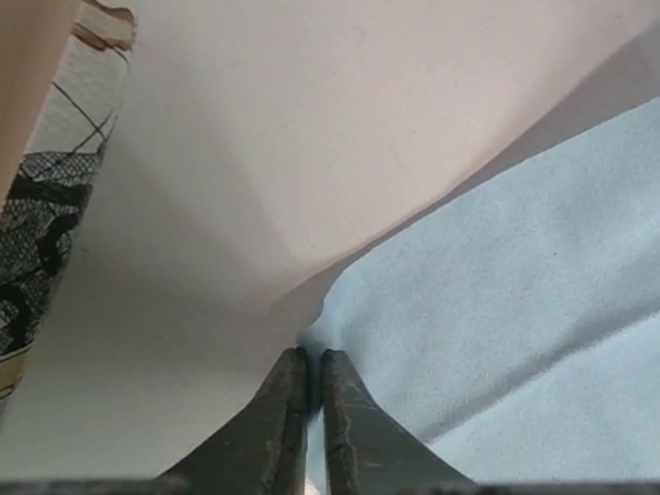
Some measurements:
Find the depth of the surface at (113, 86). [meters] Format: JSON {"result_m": 0.095}
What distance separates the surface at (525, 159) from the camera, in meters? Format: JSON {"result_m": 0.149}
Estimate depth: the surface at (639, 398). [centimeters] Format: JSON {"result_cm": 15.8}
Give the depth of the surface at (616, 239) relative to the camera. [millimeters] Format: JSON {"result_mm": 150}
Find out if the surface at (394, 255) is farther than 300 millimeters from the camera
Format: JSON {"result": false}
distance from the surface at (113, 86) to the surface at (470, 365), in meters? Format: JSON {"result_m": 0.101}
